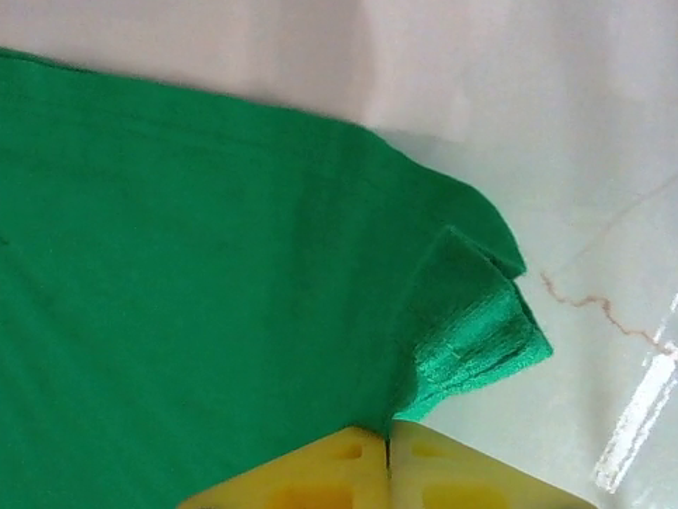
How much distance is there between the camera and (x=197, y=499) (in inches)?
2.64

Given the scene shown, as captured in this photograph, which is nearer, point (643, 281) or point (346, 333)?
point (643, 281)

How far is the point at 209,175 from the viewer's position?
0.201 meters

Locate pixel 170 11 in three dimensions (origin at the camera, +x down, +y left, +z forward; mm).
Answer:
(-80, 55, 185)

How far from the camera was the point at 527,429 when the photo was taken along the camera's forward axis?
196 millimetres

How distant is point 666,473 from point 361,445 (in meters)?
0.157

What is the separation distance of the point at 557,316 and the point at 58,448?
25.2 cm

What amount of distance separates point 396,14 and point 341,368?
0.406 ft

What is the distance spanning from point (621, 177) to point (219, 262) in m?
0.142

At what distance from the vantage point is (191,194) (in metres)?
0.205

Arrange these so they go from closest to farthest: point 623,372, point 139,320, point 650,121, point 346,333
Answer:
point 650,121 < point 623,372 < point 346,333 < point 139,320

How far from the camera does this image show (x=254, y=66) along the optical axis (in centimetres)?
18.1

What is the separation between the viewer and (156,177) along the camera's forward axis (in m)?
0.208

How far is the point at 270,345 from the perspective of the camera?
219 millimetres

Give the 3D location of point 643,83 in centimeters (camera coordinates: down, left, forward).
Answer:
(-4.7, -8.3, 14.3)

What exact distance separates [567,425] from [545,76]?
0.120 meters

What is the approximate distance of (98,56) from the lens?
0.201 meters

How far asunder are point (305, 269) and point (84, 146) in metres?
0.096

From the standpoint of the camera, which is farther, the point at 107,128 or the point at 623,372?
the point at 107,128

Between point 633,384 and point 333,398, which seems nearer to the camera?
point 633,384

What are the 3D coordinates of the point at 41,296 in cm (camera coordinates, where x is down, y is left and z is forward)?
(1.9, 13.0, 25.1)

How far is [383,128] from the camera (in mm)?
174

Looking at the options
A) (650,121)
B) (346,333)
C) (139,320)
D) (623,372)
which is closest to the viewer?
(650,121)
